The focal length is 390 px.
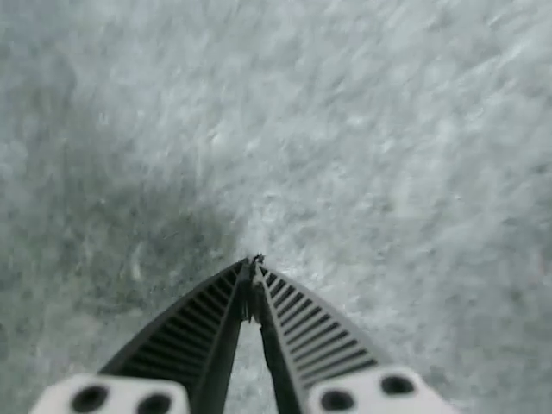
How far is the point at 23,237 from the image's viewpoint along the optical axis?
156 millimetres

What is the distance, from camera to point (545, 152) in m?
0.153

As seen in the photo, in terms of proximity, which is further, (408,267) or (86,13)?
(86,13)

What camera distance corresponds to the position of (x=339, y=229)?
152mm

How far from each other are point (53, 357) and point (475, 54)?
0.206 m

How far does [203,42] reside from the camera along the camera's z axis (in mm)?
165

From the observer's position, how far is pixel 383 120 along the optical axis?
0.157 metres

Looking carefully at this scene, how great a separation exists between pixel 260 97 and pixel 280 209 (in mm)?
47

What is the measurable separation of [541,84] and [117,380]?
0.592 feet

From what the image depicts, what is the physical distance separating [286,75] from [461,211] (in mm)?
88

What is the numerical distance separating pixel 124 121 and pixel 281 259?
0.281ft

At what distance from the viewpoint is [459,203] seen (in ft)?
0.497

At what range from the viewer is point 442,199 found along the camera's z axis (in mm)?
152

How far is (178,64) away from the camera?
0.536 ft

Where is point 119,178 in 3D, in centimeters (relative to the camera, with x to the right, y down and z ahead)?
(-6.3, -1.1, 15.7)

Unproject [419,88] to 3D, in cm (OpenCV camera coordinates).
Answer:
(5.8, -4.8, 15.9)

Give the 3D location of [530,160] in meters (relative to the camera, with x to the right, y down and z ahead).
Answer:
(0.100, -0.018, 0.153)

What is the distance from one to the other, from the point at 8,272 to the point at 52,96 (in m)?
0.074

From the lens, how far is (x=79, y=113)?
16.2 centimetres
